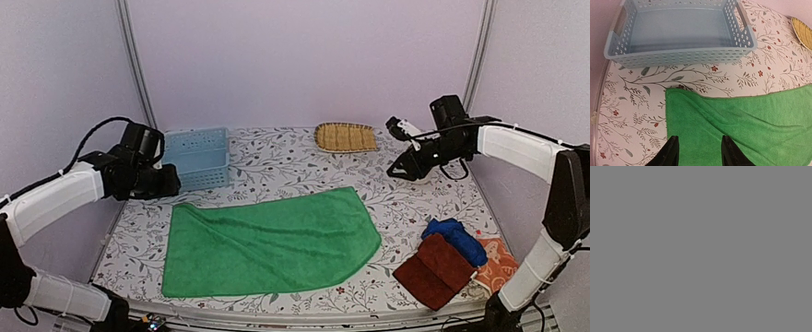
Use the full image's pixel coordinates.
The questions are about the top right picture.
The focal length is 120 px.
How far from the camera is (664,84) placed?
0.813 ft

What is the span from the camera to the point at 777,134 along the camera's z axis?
24.5cm

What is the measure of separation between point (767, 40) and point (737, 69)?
0.546ft

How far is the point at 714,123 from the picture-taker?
0.774 feet

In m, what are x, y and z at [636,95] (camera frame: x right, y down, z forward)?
(-0.138, 0.030, 0.233)

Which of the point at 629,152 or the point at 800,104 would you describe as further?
the point at 800,104

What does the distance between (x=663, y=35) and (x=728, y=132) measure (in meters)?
0.279

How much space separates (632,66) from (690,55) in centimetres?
13.1

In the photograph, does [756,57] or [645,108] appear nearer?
[645,108]

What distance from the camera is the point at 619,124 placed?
20.9 cm

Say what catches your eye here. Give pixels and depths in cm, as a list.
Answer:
- green towel (742, 124): 24.2 cm
- basket (680, 57): 21.3 cm

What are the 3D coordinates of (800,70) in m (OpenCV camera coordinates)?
(0.359, -0.039, 0.314)

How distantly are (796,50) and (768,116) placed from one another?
298mm

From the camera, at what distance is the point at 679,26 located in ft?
0.954

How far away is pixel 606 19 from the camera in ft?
0.771

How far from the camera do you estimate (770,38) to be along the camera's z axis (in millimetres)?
327

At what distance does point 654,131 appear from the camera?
21.8 cm

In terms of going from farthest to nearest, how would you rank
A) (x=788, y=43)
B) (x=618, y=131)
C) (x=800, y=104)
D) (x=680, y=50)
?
1. (x=788, y=43)
2. (x=800, y=104)
3. (x=618, y=131)
4. (x=680, y=50)
